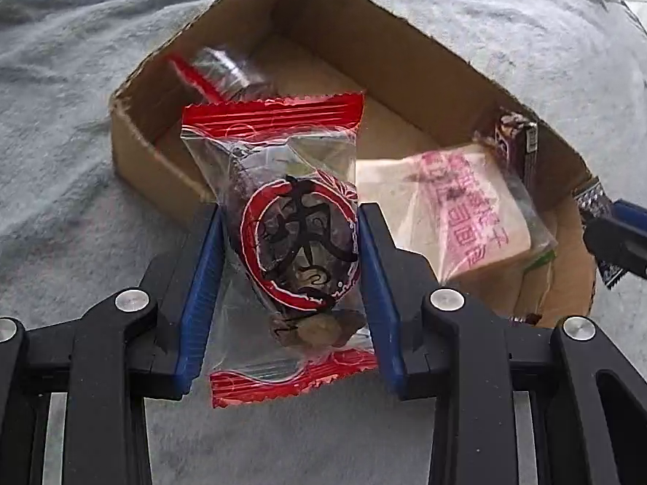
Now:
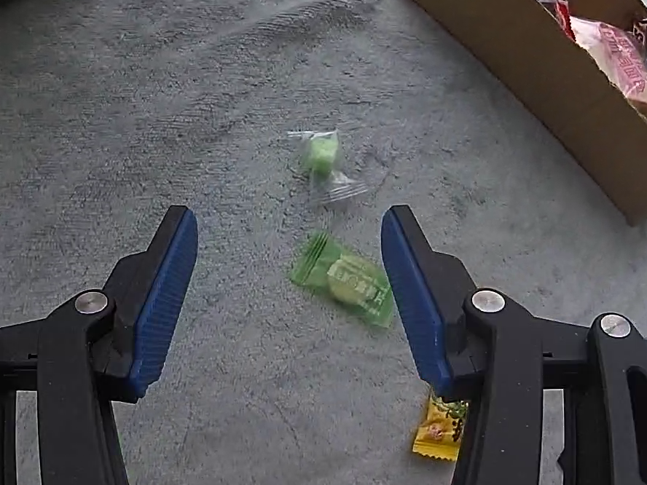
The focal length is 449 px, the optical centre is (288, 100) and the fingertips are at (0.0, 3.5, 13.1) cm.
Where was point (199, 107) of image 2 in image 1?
out of view
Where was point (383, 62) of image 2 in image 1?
[82, 297]
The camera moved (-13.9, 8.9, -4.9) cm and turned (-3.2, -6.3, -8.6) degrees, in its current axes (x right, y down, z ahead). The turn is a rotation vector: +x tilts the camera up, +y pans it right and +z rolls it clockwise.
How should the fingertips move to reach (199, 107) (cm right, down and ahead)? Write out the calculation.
Same point in image 1: out of view, so can't triangulate
Depth by eye: about 19.3 cm
Right of the camera = (x - centre x) * depth / focal length = (199 - 288) * 19.3 / 449 = -3.8 cm
Down from the camera = (y - centre y) * depth / focal length = (107 - 100) * 19.3 / 449 = 0.3 cm
From the fingertips = (right, down, depth) - fingertips = (-3.8, 0.3, 19.3) - (0.0, 3.5, 13.1) = (-3.8, -3.2, 6.2) cm
If I closed now, would that point be between the fingertips? no
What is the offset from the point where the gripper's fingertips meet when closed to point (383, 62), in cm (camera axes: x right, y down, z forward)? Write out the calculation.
Same point in image 1: (82, 297)
Lens distortion: too large to triangulate
Depth by eye: about 24.1 cm
Right of the camera = (x - centre x) * depth / focal length = (383 - 288) * 24.1 / 449 = 5.1 cm
Down from the camera = (y - centre y) * depth / focal length = (62 - 100) * 24.1 / 449 = -2.0 cm
From the fingertips = (right, down, depth) - fingertips = (5.1, -2.0, 24.1) - (0.0, 3.5, 13.1) = (5.1, -5.5, 11.0) cm
If I closed now, would that point be between the fingertips? no
